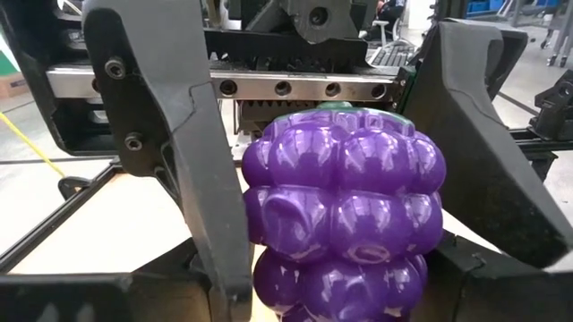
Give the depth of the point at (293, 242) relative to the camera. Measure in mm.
67

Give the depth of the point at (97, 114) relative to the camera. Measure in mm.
113

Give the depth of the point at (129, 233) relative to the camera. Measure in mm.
508

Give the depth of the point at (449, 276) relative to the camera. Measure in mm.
62

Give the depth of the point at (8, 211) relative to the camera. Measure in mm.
2118

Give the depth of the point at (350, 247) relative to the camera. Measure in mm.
65

